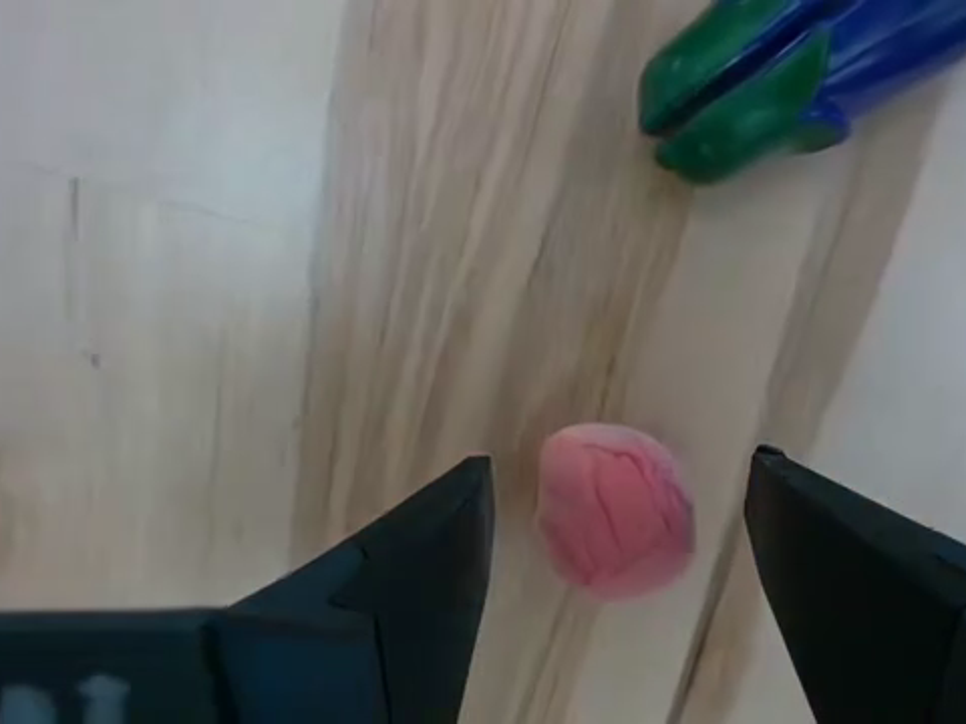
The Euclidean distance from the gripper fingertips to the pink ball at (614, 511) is 0.6 cm.
